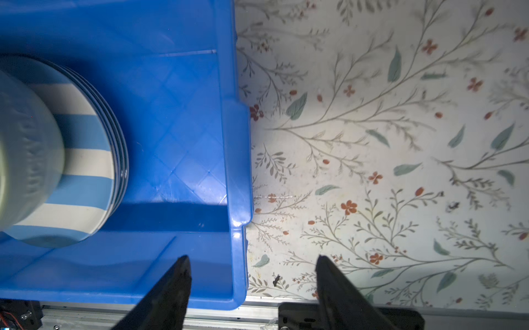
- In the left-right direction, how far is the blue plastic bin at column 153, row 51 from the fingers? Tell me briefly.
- 10.9 cm to the left, approximately.
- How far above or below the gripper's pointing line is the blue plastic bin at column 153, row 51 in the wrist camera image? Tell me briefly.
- About 9.7 cm up.
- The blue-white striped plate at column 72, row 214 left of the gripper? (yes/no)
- Yes
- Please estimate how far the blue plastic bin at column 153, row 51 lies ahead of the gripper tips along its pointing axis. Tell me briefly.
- Around 17.3 cm to go.
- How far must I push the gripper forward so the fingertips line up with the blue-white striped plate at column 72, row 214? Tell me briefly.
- 10.9 cm.
